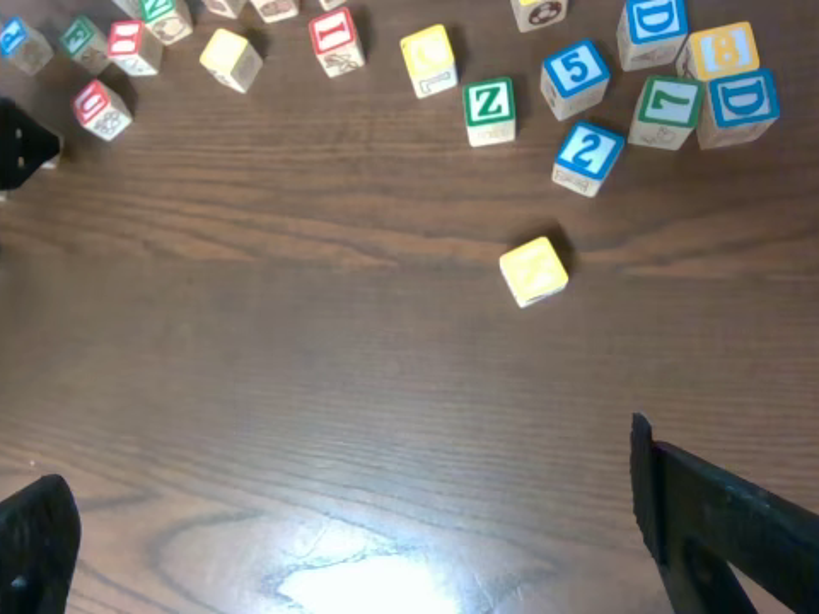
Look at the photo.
My fingers vs the plain yellow cube at (x=534, y=272): how far apart, left to right? 11.4 cm to the right.
I'd like the distance from the camera to the plain yellow cube at (x=534, y=272). 32.5 cm.
